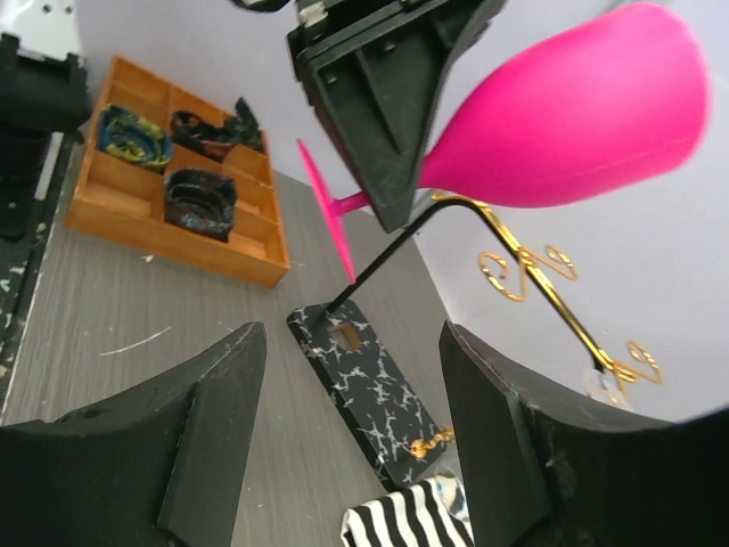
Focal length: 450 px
Q: i need the depth for pixel (486, 441)
Use cm.
A: Depth: 9.8cm.
Q: Depth ordering question: pixel (330, 146) in front of pixel (636, 81) relative to the camera? Write 1 for yes and 0 for no.
A: 0
Q: Is pixel (23, 272) nearer to the camera than pixel (346, 390), or the other way round?
A: That would be pixel (23, 272).
Q: Estimate depth: pixel (296, 252). Use cm.
A: Its depth is about 72.4cm.
Q: How far back from the lens is pixel (240, 353)? Use cm.
A: Roughly 11.7cm from the viewpoint.
